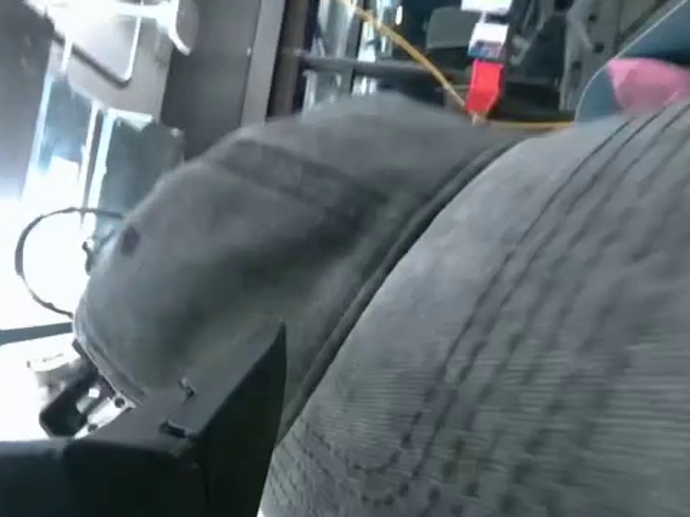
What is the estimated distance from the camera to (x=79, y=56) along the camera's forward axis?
104.90 inches

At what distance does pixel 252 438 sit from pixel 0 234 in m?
2.533

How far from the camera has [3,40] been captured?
1976 mm

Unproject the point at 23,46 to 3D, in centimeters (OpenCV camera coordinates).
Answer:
(-142.5, -94.0, 205.0)

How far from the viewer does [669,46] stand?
0.415 metres

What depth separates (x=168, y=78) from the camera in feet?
11.288

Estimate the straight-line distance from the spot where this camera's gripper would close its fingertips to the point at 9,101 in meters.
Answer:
2.534

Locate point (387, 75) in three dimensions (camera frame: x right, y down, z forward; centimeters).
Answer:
(30.0, -129.4, 328.4)

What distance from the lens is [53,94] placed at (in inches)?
89.71

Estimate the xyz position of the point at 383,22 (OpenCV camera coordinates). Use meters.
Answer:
(0.266, -1.645, 3.227)

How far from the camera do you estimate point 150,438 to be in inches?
2.20

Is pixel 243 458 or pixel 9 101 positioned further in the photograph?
pixel 9 101

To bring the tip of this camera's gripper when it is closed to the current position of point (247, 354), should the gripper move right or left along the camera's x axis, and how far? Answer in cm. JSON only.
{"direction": "left", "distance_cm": 2.8}

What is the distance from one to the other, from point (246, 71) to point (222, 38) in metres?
0.309

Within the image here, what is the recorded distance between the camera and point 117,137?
8.742 feet

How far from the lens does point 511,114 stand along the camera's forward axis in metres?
2.294

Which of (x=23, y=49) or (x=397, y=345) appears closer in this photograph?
(x=397, y=345)

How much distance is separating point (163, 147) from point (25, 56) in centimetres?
101.2

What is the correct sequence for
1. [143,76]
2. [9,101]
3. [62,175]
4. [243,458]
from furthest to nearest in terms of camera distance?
1. [143,76]
2. [62,175]
3. [9,101]
4. [243,458]

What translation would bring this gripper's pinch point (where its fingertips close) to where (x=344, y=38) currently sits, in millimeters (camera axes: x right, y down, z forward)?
(-16, -1610, 3240)

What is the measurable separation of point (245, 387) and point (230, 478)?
13mm

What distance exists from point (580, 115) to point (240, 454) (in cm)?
61.2

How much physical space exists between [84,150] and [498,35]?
6.982ft

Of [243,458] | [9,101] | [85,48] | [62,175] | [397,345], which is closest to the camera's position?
[243,458]

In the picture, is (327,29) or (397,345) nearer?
(397,345)

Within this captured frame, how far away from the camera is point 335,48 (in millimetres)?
3368

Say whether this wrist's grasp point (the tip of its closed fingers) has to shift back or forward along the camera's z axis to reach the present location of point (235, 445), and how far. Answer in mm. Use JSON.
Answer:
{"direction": "back", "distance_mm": 39}
